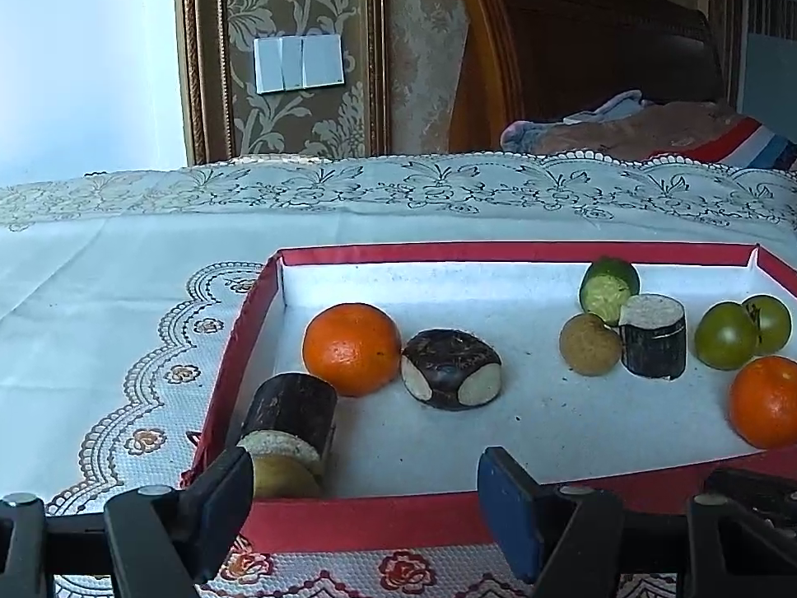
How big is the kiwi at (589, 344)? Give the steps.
Actual size ≈ 2.6 cm
Edges: (569, 365), (607, 327)
Size in the image = √((607 − 569)² + (365 − 327)²) = 54 px
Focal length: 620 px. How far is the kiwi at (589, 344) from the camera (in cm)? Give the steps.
Depth = focal length × actual size ÷ size in the image = 620 × 2.6 ÷ 54 = 29.9 cm
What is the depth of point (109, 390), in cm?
27.9
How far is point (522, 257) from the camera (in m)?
0.347
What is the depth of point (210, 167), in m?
0.663
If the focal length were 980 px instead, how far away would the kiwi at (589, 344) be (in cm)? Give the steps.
Depth = focal length × actual size ÷ size in the image = 980 × 2.6 ÷ 54 = 47.2 cm
